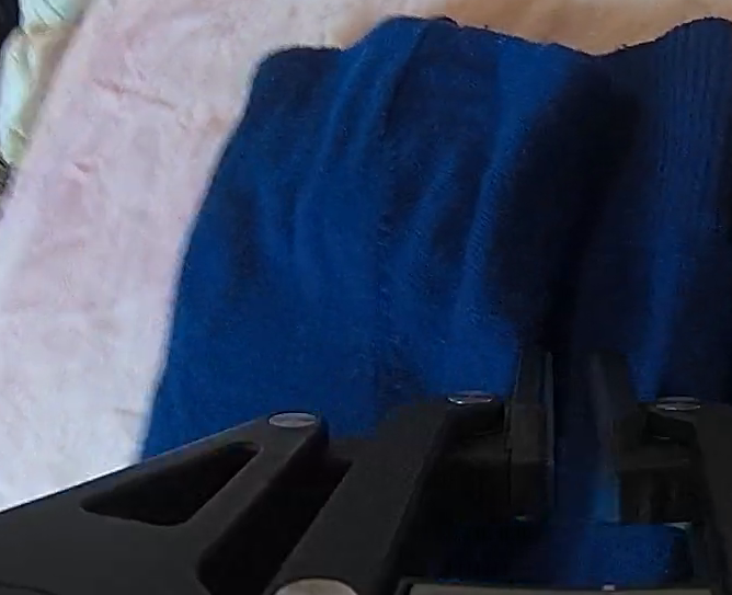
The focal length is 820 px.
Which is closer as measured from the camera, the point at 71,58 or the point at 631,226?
the point at 631,226

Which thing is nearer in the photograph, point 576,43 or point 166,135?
point 576,43

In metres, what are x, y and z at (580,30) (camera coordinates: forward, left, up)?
(0.240, -0.066, 0.084)

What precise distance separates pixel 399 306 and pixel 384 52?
0.319 feet

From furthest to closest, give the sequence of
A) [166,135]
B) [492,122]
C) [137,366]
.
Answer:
[166,135] > [137,366] > [492,122]

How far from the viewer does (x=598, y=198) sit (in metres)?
0.193

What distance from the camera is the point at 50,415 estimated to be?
49.6cm

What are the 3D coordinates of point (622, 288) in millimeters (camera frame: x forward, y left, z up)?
(176, -57, 1)

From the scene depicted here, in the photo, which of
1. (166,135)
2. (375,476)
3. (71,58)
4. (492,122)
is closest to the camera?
(375,476)

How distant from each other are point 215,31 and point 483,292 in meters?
0.338

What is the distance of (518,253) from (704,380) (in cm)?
5.6

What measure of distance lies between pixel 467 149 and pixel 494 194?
0.103 feet

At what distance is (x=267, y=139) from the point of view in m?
0.309

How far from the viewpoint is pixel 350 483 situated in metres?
0.081

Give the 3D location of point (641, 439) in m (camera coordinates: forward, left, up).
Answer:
(0.094, -0.033, -0.018)

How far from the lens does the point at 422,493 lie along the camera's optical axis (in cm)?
7.8

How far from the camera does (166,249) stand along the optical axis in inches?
16.66

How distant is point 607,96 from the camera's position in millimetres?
196

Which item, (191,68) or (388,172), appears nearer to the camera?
(388,172)

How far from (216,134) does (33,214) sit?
31.3cm

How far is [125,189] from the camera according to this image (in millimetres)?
498

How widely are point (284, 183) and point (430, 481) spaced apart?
21.6 cm

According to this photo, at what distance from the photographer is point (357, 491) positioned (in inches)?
3.12
